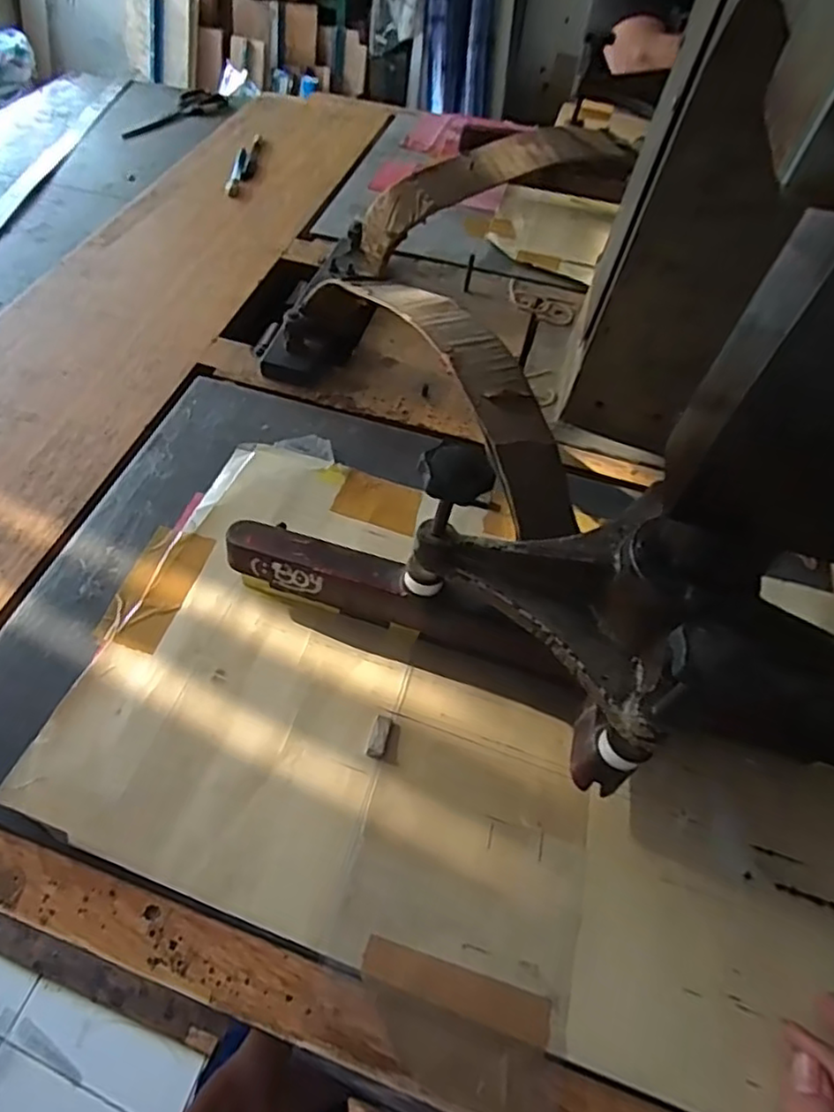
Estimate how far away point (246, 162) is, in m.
0.871
